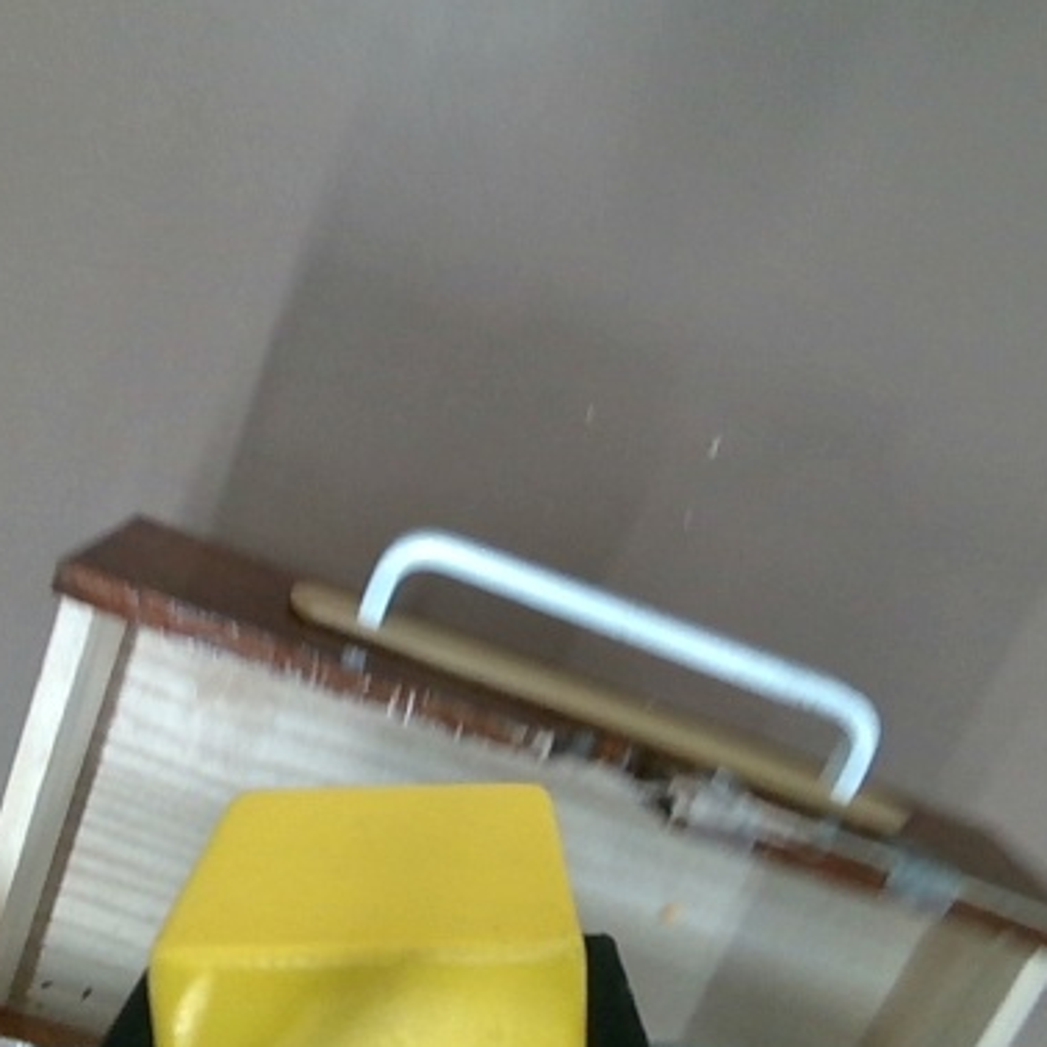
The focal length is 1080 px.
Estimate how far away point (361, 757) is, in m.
0.37
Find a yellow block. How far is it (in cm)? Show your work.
Location: (367, 1026)
Edges: (154, 1028), (586, 1018)
Span in the image = √((586 − 154)² + (1028 − 1018)²) = 432 px
Physical span ≈ 5.2 cm
Distance from the camera = focal length × physical span ÷ span in the image = 1080 × 5.2 ÷ 432 = 13.0 cm
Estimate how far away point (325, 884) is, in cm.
14.3
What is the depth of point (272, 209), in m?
0.43
